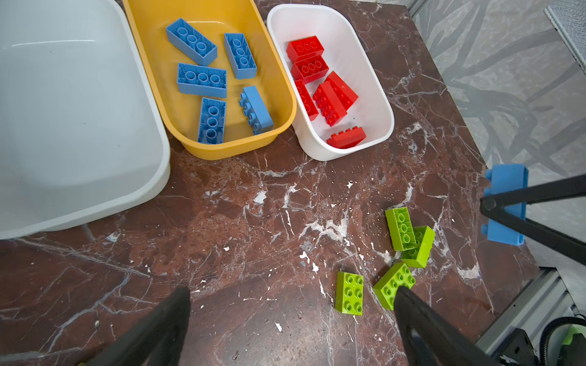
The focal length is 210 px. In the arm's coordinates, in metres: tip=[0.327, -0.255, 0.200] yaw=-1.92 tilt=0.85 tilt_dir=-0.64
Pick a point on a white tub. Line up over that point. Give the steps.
White tub: at (294, 22)
Where the gripper would land: (242, 275)
Error right in the image: about 0.051 m
Error up in the image: about 0.373 m
Image right, in the arm's axes = (cos(yaw), sin(yaw)) = (cos(-1.92), sin(-1.92)) = (-0.342, -0.940)
Image up, in the arm's axes = (-sin(yaw), cos(yaw)) = (0.940, -0.342)
Move = error right * image right + error up * image up = 0.051 * (-0.342, -0.940) + 0.373 * (0.940, -0.342) = (0.333, -0.176) m
New position = tip + move = (0.327, -0.255) + (0.333, -0.176) = (0.660, -0.431) m
Distance to move = sqrt(0.333^2 + (-0.176)^2) = 0.377 m
Already lined up (within 0.02 m)? 0.377 >= 0.02, so no
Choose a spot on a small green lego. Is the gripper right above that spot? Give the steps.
Small green lego: at (351, 282)
Where the gripper would land: (242, 275)
Error right in the image: about 0.145 m
Error up in the image: about -0.011 m
Image right, in the arm's axes = (cos(yaw), sin(yaw)) = (cos(-1.92), sin(-1.92)) = (-0.342, -0.940)
Image up, in the arm's axes = (-sin(yaw), cos(yaw)) = (0.940, -0.342)
Move = error right * image right + error up * image up = 0.145 * (-0.342, -0.940) + (-0.011) * (0.940, -0.342) = (-0.060, -0.133) m
New position = tip + move = (0.327, -0.255) + (-0.060, -0.133) = (0.267, -0.388) m
Distance to move = sqrt((-0.060)^2 + (-0.133)^2) = 0.146 m
Lined up (within 0.02 m)? 0.146 >= 0.02, so no
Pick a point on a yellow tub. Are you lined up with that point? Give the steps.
Yellow tub: at (214, 17)
Where the gripper would land: (242, 275)
Error right in the image: about -0.075 m
Error up in the image: about 0.367 m
Image right, in the arm's axes = (cos(yaw), sin(yaw)) = (cos(-1.92), sin(-1.92)) = (-0.342, -0.940)
Image up, in the arm's axes = (-sin(yaw), cos(yaw)) = (0.940, -0.342)
Move = error right * image right + error up * image up = -0.075 * (-0.342, -0.940) + 0.367 * (0.940, -0.342) = (0.371, -0.055) m
New position = tip + move = (0.327, -0.255) + (0.371, -0.055) = (0.698, -0.310) m
Distance to move = sqrt(0.371^2 + (-0.055)^2) = 0.375 m
Lined up (within 0.02 m)? 0.375 >= 0.02, so no
